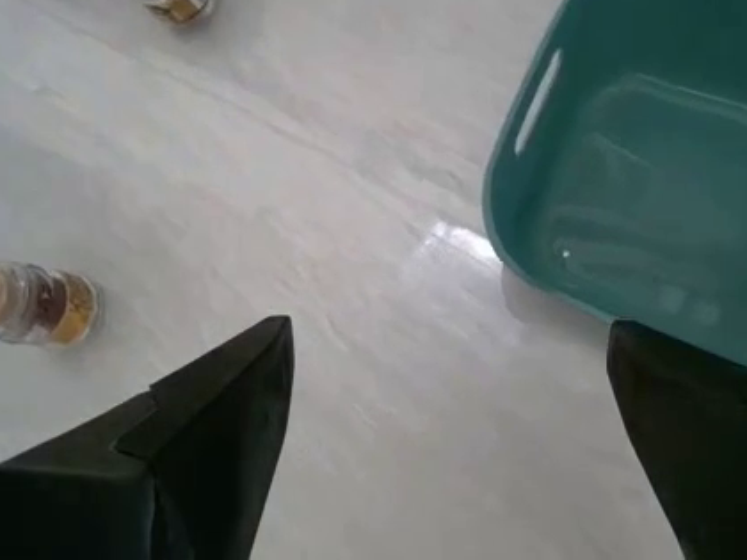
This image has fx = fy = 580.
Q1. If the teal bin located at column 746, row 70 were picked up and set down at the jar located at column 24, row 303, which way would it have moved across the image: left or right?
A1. Left

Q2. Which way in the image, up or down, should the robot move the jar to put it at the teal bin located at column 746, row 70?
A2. Up

